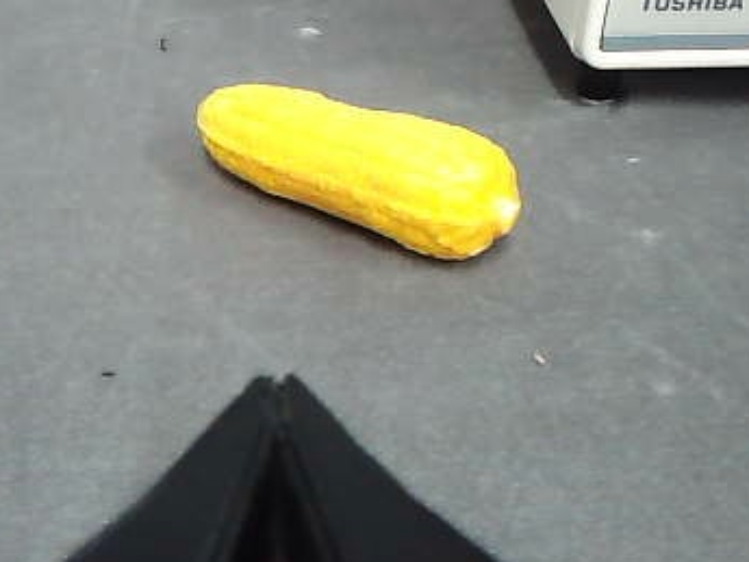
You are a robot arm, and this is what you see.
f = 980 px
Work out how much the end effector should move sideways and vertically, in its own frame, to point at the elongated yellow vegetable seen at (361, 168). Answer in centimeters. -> right by 2.9 centimeters / down by 3.4 centimeters
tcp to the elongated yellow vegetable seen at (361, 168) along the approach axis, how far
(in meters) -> 0.218 meters
